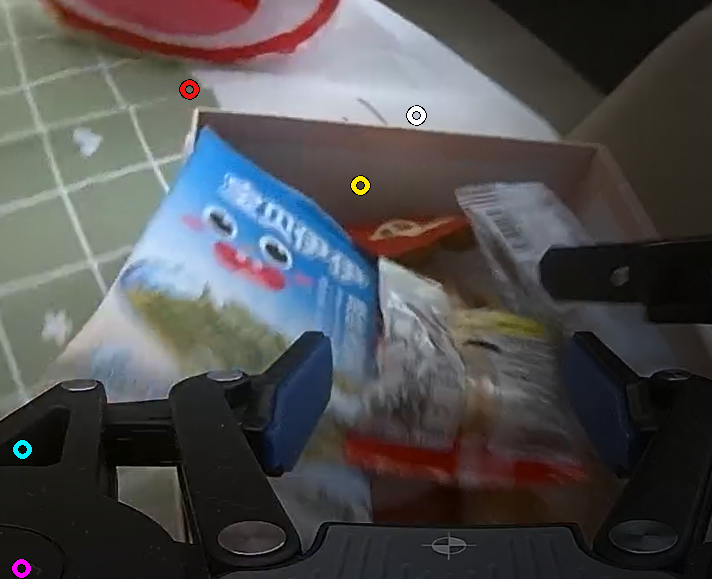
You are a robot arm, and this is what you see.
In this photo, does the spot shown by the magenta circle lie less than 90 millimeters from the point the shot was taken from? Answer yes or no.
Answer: yes
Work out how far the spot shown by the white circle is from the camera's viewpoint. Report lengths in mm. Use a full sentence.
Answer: Along the camera's viewing axis, the spot shown by the white circle is 377 millimeters out.
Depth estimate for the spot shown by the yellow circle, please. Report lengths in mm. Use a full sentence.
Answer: The distance between the lens and the spot shown by the yellow circle is 296 millimeters.
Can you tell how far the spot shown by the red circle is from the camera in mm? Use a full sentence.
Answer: Looking through the camera, the spot shown by the red circle is about 364 millimeters away.
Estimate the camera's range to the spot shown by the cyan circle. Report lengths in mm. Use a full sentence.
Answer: The camera sees the spot shown by the cyan circle at a depth of 86 millimeters.
